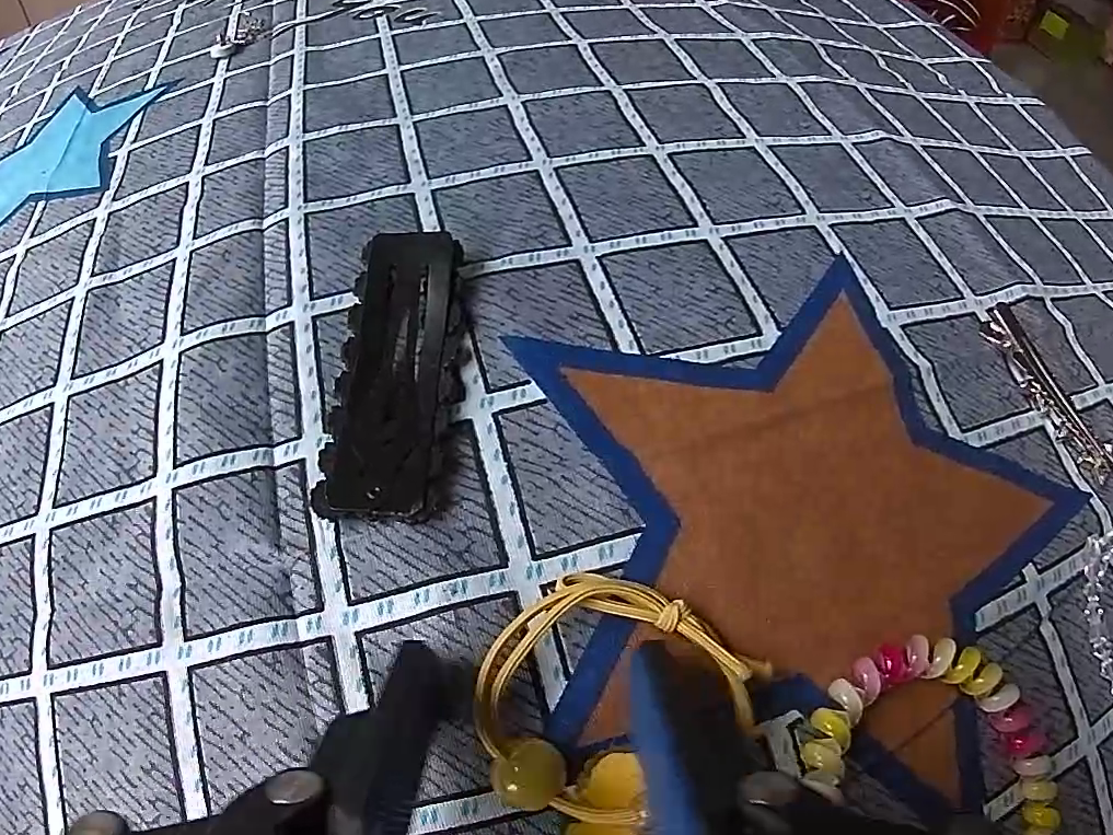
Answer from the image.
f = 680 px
[request] The black clip card wider than 3 inches? Write 1 for yes and 0 for no.
[reply] 0
[request] To get to the orange star, must the black clip card move right or left in the picture?
[reply] right
